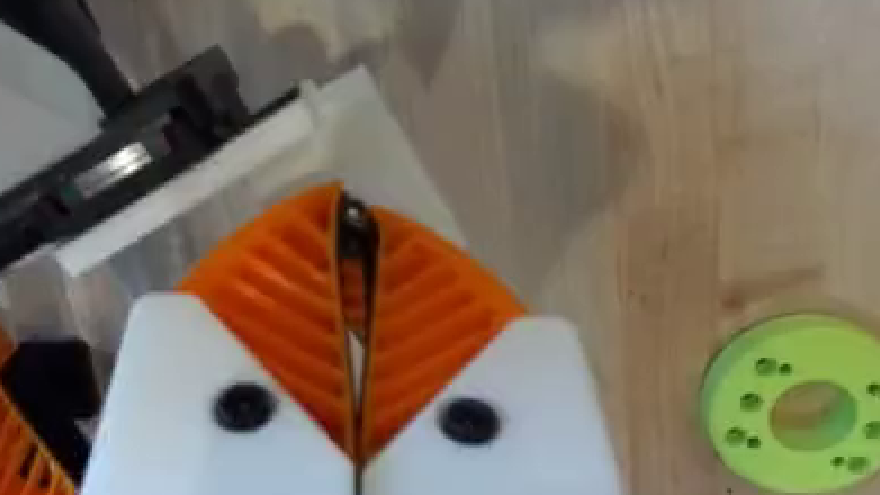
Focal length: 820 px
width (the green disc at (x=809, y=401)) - 9.1 cm.
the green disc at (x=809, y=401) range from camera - 39.1 cm.
